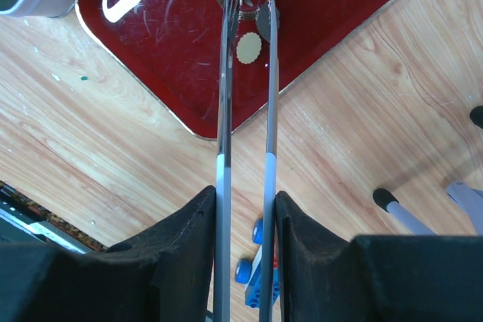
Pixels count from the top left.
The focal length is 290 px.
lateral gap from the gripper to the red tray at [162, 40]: Left 77 mm
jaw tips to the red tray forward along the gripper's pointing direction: 156 mm
